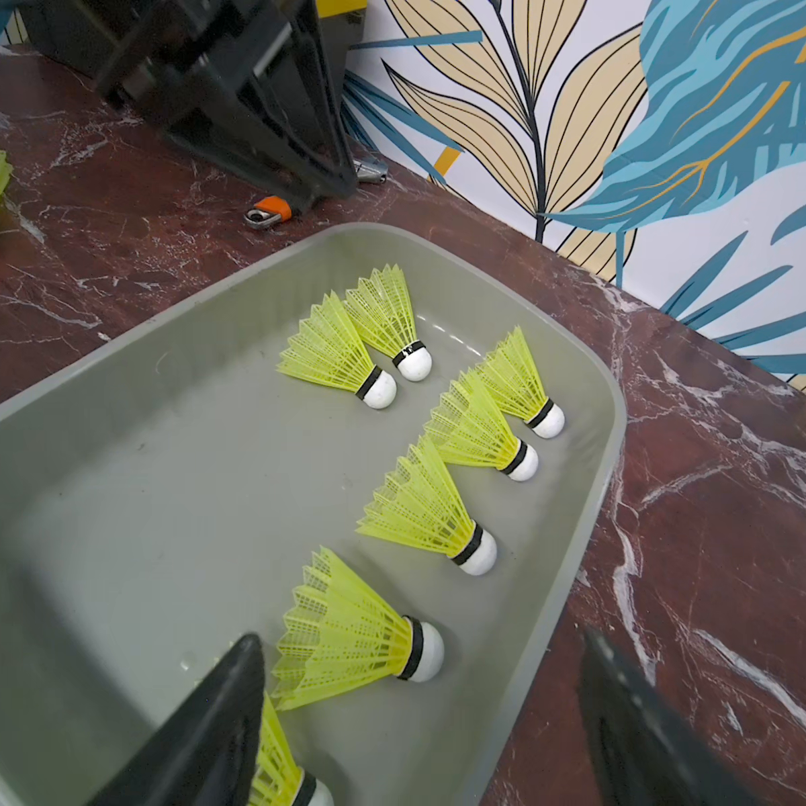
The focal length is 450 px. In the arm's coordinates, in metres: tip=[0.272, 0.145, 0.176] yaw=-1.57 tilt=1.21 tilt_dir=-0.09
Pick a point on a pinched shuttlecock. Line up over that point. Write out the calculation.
Pinched shuttlecock: at (348, 642)
Going straight down, the gripper lands at: (336, 755)
Gap right in the image ~ -0.005 m, ignoring height (the point only appears right of the landing spot because of the viewpoint)
Gap up in the image ~ 0.033 m
Image right, in the arm's axes = (cos(yaw), sin(yaw)) = (cos(-1.57), sin(-1.57)) = (0.001, -1.000)
Image up, in the arm's axes = (-sin(yaw), cos(yaw)) = (1.000, 0.001)
Move = gap right * image right + gap up * image up = -0.005 * (0.001, -1.000) + 0.033 * (1.000, 0.001) = (0.033, 0.005) m
New position = tip + move = (0.272, 0.145) + (0.033, 0.005) = (0.305, 0.150) m
Length of the move = sqrt(0.033**2 + 0.005**2) = 0.033 m
Lined up before the move (within 0.02 m)? 0.033 >= 0.02, so no
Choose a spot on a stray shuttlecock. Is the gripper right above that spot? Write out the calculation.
Stray shuttlecock: at (415, 513)
Going straight down, the gripper lands at: (336, 755)
Gap right in the image ~ 0.024 m
Gap up in the image ~ 0.096 m
Image right, in the arm's axes = (cos(yaw), sin(yaw)) = (cos(-1.57), sin(-1.57)) = (0.001, -1.000)
Image up, in the arm's axes = (-sin(yaw), cos(yaw)) = (1.000, 0.001)
Move = gap right * image right + gap up * image up = 0.024 * (0.001, -1.000) + 0.096 * (1.000, 0.001) = (0.096, -0.024) m
New position = tip + move = (0.272, 0.145) + (0.096, -0.024) = (0.368, 0.121) m
Length of the move = sqrt(0.096**2 + (-0.024)**2) = 0.099 m
Lined up (within 0.02 m)? 0.099 >= 0.02, so no
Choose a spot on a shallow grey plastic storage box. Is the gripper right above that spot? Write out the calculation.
Shallow grey plastic storage box: at (106, 530)
Going straight down, the gripper lands at: (336, 755)
Gap right in the image ~ -0.135 m
Gap up in the image ~ 0.085 m
Image right, in the arm's axes = (cos(yaw), sin(yaw)) = (cos(-1.57), sin(-1.57)) = (0.001, -1.000)
Image up, in the arm's axes = (-sin(yaw), cos(yaw)) = (1.000, 0.001)
Move = gap right * image right + gap up * image up = -0.135 * (0.001, -1.000) + 0.085 * (1.000, 0.001) = (0.085, 0.135) m
New position = tip + move = (0.272, 0.145) + (0.085, 0.135) = (0.357, 0.280) m
Length of the move = sqrt(0.085**2 + 0.135**2) = 0.160 m
Lined up (within 0.02 m)? 0.160 >= 0.02, so no
